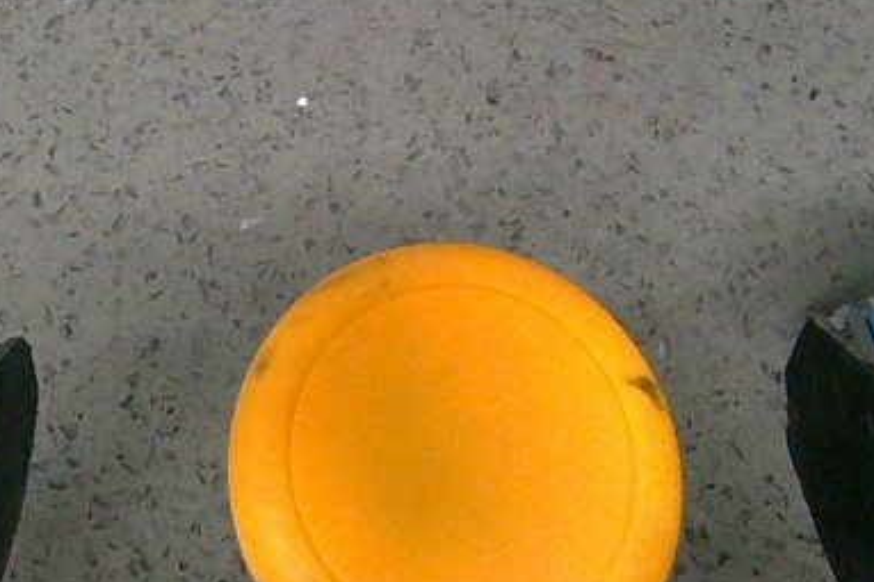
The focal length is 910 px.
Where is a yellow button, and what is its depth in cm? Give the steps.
Pixel: (457, 496)
Edge pixels: (229, 473), (678, 473)
Apparent size = 678 - 229 = 449 px
Actual size ≈ 3.8 cm
Distance = focal length × actual size / apparent size = 910 × 3.8 / 449 = 7.7 cm
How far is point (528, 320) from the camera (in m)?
0.08
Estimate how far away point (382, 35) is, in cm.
18.2
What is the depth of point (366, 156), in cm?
17.0
